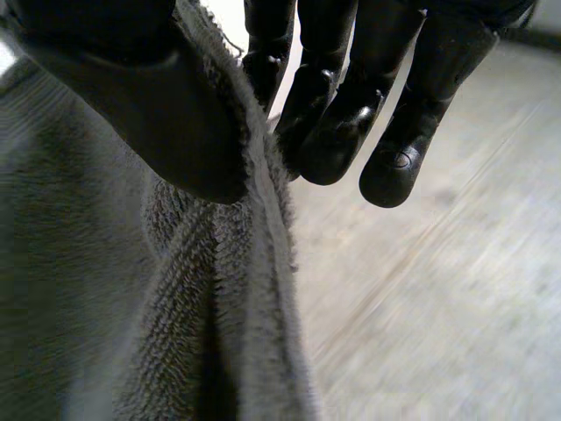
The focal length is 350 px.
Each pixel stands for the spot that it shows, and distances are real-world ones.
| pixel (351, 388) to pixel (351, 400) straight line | 18 mm |
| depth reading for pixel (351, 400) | 567 mm |
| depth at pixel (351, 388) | 579 mm |
